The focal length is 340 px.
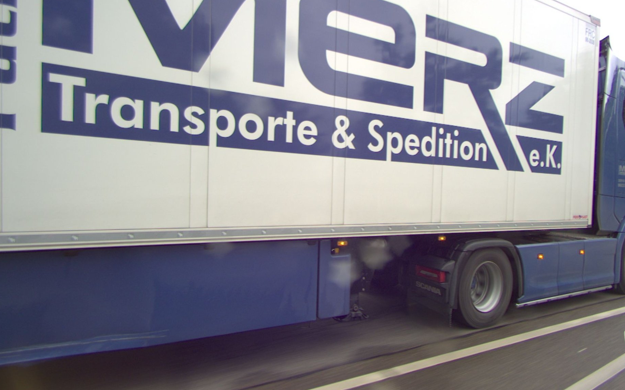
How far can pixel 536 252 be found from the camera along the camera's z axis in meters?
4.36

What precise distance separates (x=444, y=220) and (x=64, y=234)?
3330mm

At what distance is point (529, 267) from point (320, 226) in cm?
310

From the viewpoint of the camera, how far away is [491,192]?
391cm

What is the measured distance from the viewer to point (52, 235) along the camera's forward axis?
81.3 inches

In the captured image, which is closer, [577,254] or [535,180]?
[535,180]

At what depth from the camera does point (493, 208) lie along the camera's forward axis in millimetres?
3916

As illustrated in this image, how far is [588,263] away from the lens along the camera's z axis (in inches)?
198

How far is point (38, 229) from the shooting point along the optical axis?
2.05 m

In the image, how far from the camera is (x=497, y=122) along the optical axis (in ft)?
12.9

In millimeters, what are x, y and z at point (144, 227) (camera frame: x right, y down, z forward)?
(-1150, 217, 2304)

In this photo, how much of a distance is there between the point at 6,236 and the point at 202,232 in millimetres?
1106

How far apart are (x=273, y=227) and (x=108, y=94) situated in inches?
57.8

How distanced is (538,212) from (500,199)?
0.77m

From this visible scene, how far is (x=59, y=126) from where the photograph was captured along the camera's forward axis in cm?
218

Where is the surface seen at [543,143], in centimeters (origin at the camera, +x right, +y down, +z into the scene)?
(300, -64, 434)

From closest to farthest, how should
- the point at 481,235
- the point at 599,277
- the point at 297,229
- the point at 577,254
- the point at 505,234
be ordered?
the point at 297,229 < the point at 481,235 < the point at 505,234 < the point at 577,254 < the point at 599,277

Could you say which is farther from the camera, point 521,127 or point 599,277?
point 599,277

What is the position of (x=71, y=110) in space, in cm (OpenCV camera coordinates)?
(-156, -52, 220)

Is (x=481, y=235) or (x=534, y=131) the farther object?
(x=534, y=131)

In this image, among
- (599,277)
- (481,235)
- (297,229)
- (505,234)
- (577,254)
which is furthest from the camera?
(599,277)

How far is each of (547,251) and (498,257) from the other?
100 cm

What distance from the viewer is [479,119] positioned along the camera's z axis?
379 cm
